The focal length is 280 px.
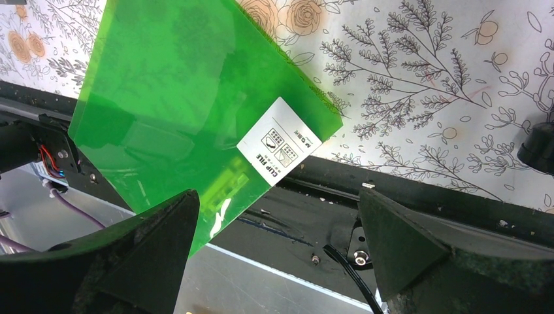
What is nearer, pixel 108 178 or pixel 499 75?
pixel 499 75

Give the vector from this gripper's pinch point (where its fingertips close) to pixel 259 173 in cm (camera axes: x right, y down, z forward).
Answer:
(-1.8, -0.6, 12.2)

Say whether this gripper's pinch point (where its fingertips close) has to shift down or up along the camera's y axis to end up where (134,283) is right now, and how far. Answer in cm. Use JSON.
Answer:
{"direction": "down", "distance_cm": 1.9}

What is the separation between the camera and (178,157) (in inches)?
12.98

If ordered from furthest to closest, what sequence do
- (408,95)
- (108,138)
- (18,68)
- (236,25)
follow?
(18,68)
(108,138)
(236,25)
(408,95)

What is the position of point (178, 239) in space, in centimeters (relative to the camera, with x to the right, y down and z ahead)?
(-4.3, 3.4, 12.1)

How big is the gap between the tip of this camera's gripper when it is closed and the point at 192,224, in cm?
4.6

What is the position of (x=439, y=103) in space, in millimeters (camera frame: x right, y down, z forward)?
(114, -40, 200)

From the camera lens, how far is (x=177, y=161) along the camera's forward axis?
333 millimetres

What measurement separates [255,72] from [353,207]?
0.153 m

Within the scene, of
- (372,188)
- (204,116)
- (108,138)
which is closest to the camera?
(372,188)

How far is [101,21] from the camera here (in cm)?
29.4

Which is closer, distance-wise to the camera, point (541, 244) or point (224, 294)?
point (541, 244)

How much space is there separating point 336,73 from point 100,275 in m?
0.199

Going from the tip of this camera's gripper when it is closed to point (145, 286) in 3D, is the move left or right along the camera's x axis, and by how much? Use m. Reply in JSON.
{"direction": "left", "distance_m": 0.043}

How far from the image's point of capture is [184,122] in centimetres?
30.5

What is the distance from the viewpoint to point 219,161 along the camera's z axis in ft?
0.984

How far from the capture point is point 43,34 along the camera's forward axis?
0.341 meters

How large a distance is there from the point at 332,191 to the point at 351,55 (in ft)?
0.441

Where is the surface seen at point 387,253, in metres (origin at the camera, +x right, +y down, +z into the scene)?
(0.042, 0.037, 0.111)

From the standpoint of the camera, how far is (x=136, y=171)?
1.221 ft

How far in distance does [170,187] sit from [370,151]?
24.7 cm

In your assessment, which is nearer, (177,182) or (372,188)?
(372,188)

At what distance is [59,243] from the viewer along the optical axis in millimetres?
610

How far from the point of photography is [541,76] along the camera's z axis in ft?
0.562

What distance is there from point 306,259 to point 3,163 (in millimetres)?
448

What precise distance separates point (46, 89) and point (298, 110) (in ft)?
1.234
